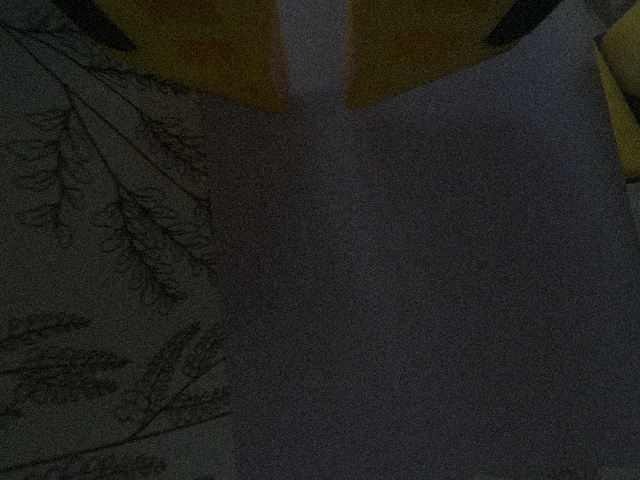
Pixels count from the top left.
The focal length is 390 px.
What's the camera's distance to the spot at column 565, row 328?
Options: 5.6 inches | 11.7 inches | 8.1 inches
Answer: 5.6 inches
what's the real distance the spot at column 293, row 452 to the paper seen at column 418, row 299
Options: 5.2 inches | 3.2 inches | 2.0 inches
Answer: 2.0 inches
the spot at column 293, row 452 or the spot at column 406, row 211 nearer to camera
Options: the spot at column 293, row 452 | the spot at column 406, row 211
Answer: the spot at column 293, row 452
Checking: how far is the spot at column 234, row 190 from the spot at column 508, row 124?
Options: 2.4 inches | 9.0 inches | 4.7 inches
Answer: 4.7 inches
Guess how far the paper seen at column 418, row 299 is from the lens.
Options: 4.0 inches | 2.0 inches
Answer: 4.0 inches
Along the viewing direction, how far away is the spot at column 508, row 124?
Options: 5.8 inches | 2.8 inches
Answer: 5.8 inches
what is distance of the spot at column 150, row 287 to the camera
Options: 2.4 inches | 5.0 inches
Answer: 2.4 inches
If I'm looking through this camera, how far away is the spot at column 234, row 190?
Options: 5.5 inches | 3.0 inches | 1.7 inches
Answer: 3.0 inches
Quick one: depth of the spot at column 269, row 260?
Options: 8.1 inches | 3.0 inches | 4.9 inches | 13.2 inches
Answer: 3.0 inches
